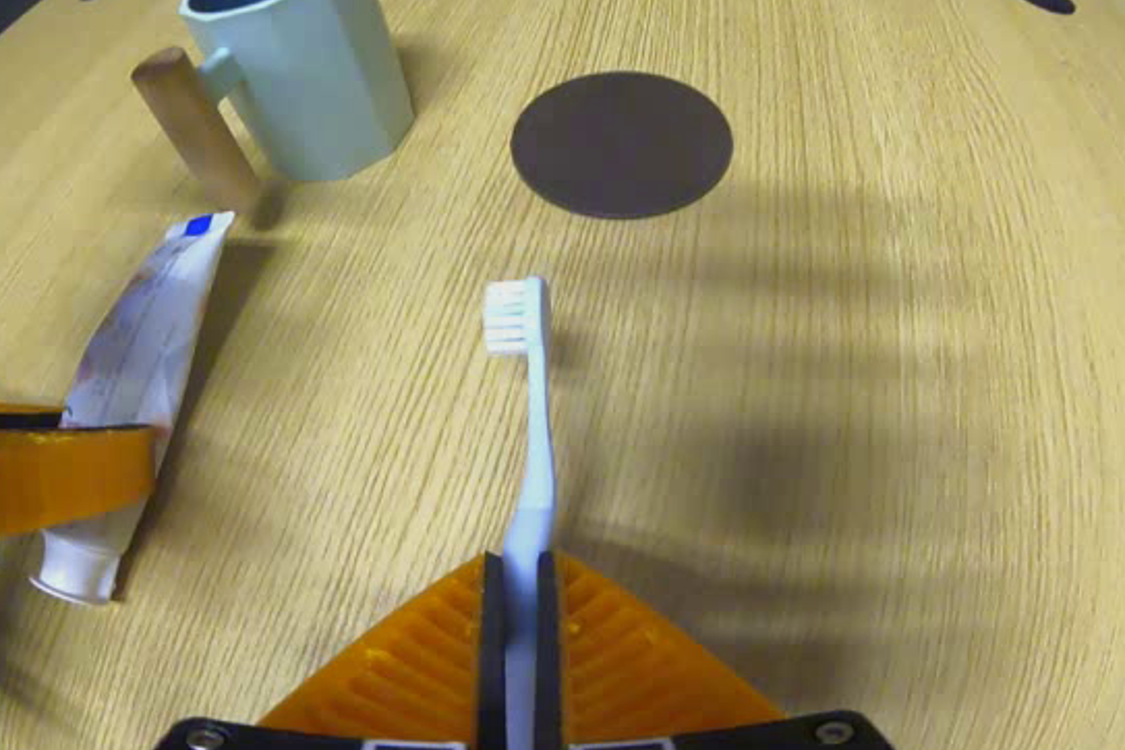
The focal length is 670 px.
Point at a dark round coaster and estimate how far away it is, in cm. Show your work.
Pixel: (618, 135)
Endpoints: (512, 146), (730, 146)
Size in the image = 730 - 512 = 218 px
Actual size ~ 8.1 cm
Depth = focal length * actual size / size in the image = 670 * 8.1 / 218 = 24.9 cm
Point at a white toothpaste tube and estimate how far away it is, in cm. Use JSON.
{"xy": [131, 384], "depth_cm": 18.9}
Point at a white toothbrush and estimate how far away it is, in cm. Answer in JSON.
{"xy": [516, 301], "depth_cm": 17.9}
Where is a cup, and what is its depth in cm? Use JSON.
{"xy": [278, 7], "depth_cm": 19.2}
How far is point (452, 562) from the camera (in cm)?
16.0
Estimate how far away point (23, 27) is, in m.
0.49
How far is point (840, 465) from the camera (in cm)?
15.7
